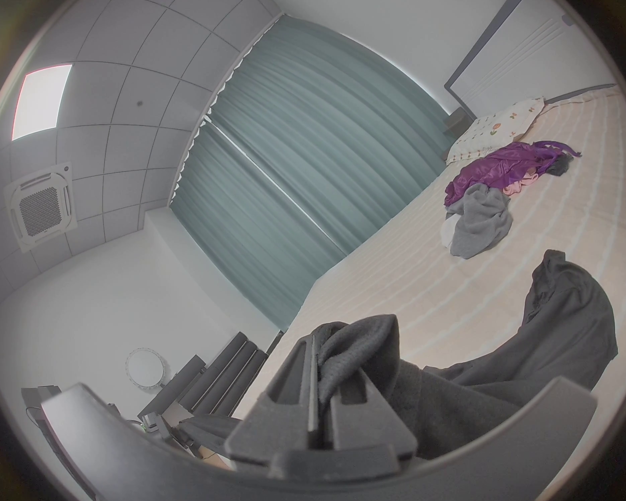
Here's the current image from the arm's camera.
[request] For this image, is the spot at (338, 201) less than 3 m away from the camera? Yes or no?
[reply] yes
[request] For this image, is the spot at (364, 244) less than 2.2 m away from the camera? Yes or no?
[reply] yes
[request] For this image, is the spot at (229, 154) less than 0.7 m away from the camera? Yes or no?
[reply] no
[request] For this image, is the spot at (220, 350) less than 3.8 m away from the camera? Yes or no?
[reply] yes
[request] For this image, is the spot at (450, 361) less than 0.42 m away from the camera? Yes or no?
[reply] yes
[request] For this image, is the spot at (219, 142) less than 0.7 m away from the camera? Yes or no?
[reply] no
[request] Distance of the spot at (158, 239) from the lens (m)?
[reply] Its depth is about 2.06 m.
